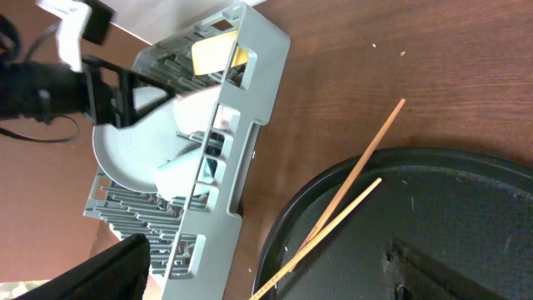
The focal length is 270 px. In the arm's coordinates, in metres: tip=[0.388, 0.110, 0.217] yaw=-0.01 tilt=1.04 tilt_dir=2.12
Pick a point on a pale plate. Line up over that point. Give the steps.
Pale plate: at (125, 154)
Where the gripper would land: (426, 256)
Error right in the image ≈ -0.401 m
Error up in the image ≈ 0.164 m
Image right, in the arm's axes = (cos(yaw), sin(yaw)) = (cos(-0.01), sin(-0.01)) = (1.000, -0.010)
Image up, in the arm's axes = (-sin(yaw), cos(yaw)) = (0.010, 1.000)
Move = error right × image right + error up × image up = -0.401 × (1.000, -0.010) + 0.164 × (0.010, 1.000) = (-0.399, 0.168) m
Target = tip + move = (0.388, 0.110) + (-0.399, 0.168) = (-0.011, 0.278) m
Length of the move = √((-0.399)² + 0.168²) = 0.433 m
Lined up before the move (within 0.02 m)? 0.433 ≥ 0.02, so no
